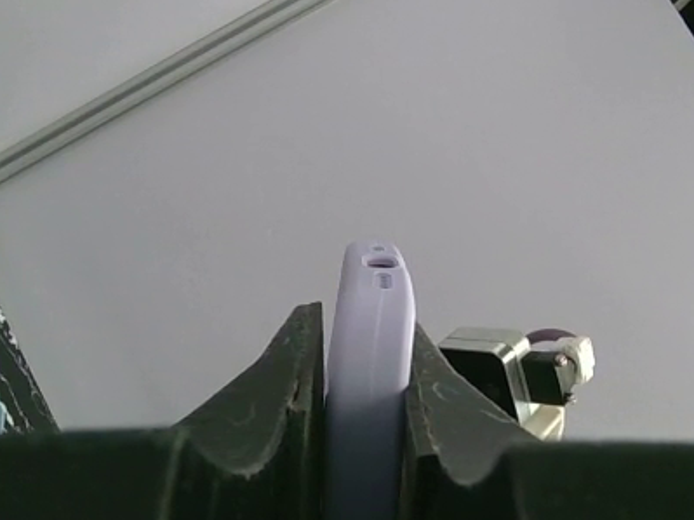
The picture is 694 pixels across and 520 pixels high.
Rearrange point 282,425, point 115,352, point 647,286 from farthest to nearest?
point 115,352 > point 647,286 > point 282,425

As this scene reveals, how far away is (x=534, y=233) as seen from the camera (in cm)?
85.4

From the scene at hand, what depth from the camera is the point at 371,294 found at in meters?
0.117

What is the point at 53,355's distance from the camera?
909 mm

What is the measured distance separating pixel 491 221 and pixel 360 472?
78.8 cm

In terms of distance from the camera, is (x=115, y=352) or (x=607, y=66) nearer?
(x=607, y=66)

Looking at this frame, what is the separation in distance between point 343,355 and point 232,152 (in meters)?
0.826

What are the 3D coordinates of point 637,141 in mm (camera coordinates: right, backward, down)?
(369, -842, -150)

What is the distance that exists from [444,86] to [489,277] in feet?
0.836

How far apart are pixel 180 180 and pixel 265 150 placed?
0.121 m

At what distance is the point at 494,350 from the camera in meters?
0.296

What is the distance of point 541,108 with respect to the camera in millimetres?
857

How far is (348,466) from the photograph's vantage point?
0.326ft

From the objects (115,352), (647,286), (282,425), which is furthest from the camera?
(115,352)

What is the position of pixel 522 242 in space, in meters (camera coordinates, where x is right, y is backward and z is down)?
(0.224, -0.856, -0.022)

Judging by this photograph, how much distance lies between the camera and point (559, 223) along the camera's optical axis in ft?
2.792

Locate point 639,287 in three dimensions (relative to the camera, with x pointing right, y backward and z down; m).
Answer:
(0.367, -0.838, 0.035)

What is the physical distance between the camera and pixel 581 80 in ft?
2.796

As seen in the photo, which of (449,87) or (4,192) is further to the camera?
(4,192)

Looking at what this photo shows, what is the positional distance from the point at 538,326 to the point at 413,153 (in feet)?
0.892

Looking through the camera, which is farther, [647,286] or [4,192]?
[4,192]

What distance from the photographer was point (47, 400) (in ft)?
2.792

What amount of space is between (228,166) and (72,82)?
0.711 ft
